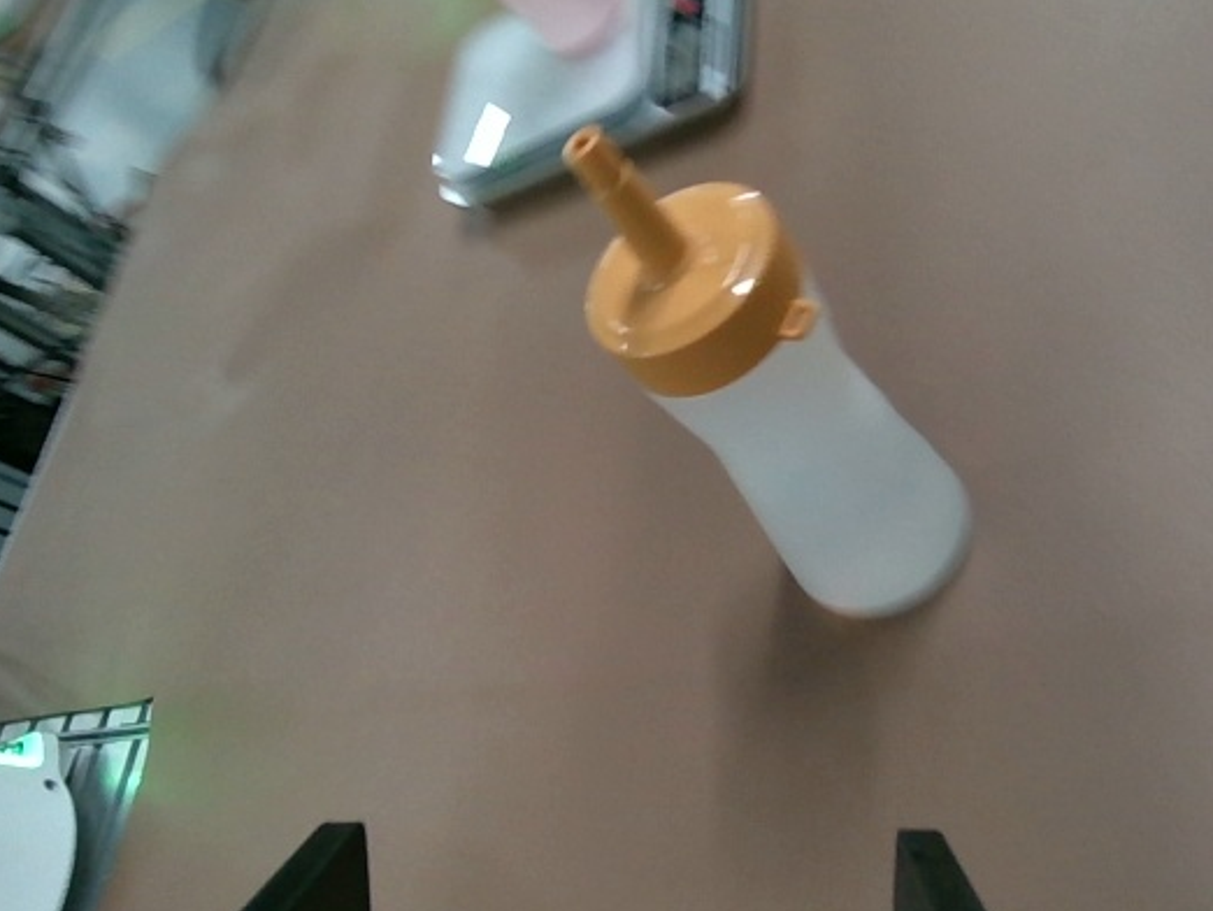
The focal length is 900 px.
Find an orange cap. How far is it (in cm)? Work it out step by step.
Pixel: (695, 289)
Endpoints: (588, 289), (767, 200)
Apparent size = √((767 − 588)² + (289 − 200)²) = 200 px
True size ≈ 5.0 cm
Distance = focal length × true size / apparent size = 900 × 5.0 / 200 = 22.5 cm
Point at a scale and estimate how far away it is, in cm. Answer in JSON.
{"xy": [675, 63], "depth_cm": 50.2}
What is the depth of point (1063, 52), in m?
0.400
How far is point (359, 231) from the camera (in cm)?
63.7
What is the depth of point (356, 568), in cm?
48.2
